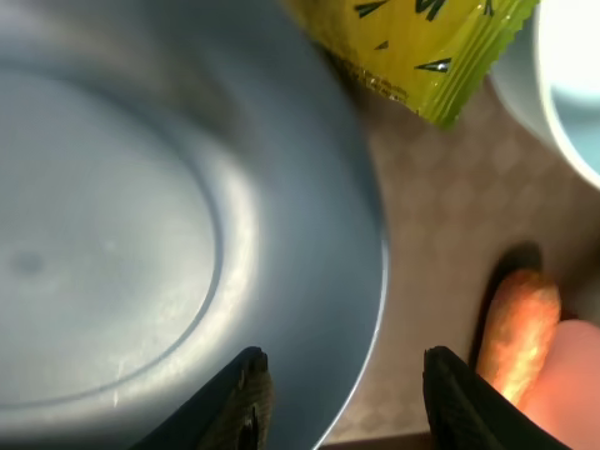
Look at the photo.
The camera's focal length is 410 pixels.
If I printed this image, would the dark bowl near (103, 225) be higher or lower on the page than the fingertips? higher
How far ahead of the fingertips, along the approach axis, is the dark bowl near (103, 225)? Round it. about 2 inches
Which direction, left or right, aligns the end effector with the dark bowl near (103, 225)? left
